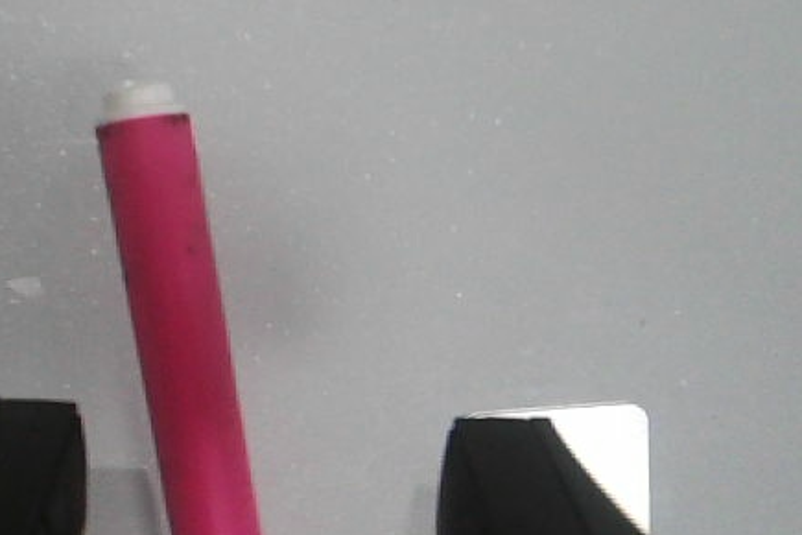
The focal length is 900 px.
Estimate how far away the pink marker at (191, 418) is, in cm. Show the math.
Physical size ≈ 1.5 cm
Edges: (153, 426), (238, 410)
Size in the image = √((238 − 153)² + (426 − 410)²) = 86 px
Depth = focal length × physical size ÷ size in the image = 900 × 1.5 ÷ 86 = 15.7 cm
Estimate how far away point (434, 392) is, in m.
0.169
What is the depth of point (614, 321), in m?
0.172
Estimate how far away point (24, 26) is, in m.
0.156
